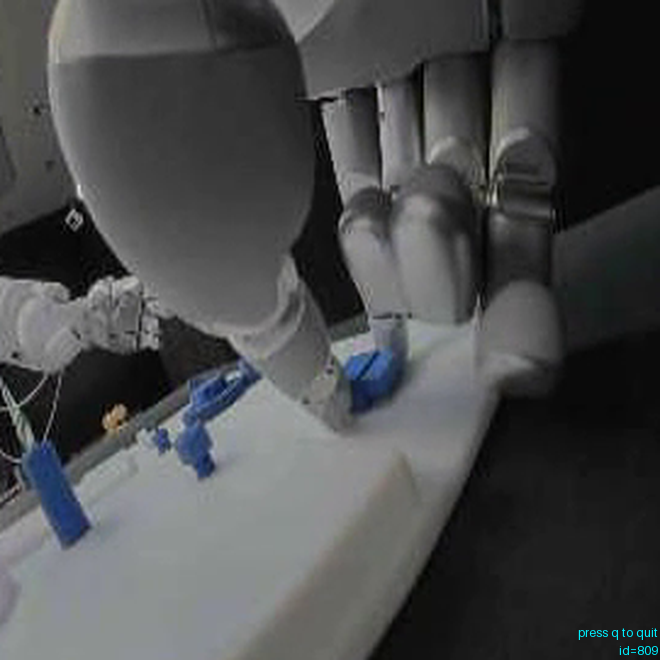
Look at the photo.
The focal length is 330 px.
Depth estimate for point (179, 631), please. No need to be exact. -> 46 mm
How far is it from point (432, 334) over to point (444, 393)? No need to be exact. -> 54 mm
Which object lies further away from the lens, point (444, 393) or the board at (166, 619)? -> Point (444, 393)
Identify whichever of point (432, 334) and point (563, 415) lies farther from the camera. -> Point (432, 334)
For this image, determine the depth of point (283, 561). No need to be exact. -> 54 mm
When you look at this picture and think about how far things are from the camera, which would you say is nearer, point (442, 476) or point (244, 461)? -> Point (442, 476)
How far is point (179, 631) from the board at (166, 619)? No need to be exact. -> 6 mm
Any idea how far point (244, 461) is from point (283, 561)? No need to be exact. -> 60 mm
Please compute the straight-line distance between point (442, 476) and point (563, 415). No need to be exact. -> 34 mm
